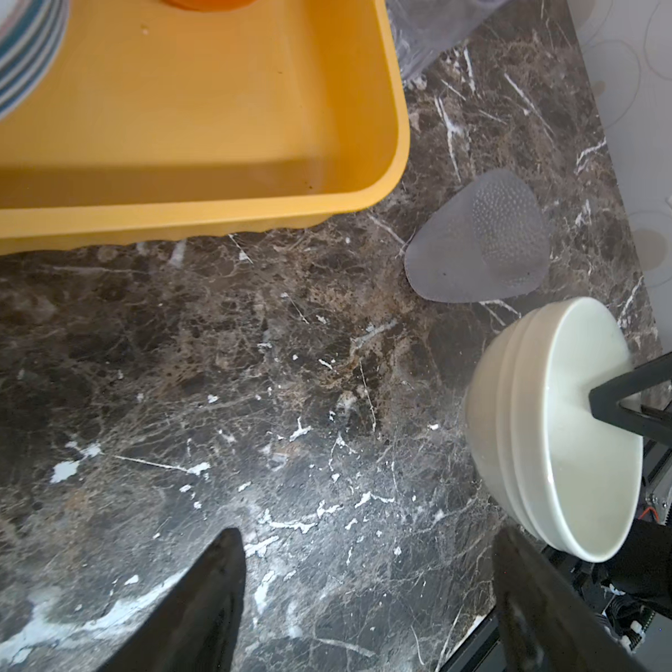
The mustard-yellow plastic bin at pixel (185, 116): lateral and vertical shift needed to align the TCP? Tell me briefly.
It needs 10.0 cm left and 9.6 cm up.
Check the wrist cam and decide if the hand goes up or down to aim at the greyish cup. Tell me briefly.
Move up in the image.
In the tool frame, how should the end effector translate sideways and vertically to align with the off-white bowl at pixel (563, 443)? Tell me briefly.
The gripper should go 11.8 cm right and 6.7 cm down.
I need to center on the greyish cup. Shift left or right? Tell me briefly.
Should be right.
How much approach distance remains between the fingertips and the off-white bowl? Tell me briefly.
Approximately 11.2 cm.
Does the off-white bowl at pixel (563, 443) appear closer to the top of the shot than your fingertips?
Yes.
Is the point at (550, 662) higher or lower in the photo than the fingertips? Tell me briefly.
The point at (550, 662) is lower in the photo.
